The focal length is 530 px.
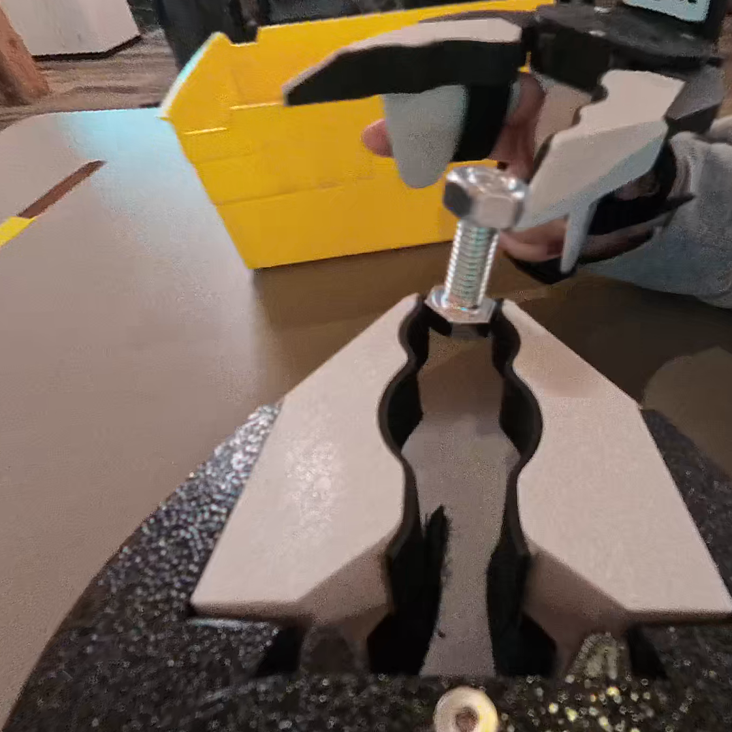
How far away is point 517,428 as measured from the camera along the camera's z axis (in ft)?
0.336

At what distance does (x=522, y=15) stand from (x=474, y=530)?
0.700 ft

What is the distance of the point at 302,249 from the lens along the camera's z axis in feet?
1.161

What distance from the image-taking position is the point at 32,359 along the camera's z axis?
0.338 m

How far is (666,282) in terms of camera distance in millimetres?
262

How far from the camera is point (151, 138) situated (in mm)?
594

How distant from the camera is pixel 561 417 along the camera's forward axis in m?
0.088

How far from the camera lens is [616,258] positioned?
25.8 cm

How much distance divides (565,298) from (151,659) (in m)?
0.282

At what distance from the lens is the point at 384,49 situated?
174 millimetres

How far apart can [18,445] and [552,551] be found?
0.947 feet

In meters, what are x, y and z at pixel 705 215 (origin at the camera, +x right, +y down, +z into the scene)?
(0.167, -0.075, 0.231)

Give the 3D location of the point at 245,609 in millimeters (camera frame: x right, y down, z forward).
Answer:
(-13, 29, 67)

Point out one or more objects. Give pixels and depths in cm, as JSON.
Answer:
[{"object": "bolt", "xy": [474, 240], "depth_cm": 11.4}, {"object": "nut", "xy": [458, 311], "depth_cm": 12.6}]
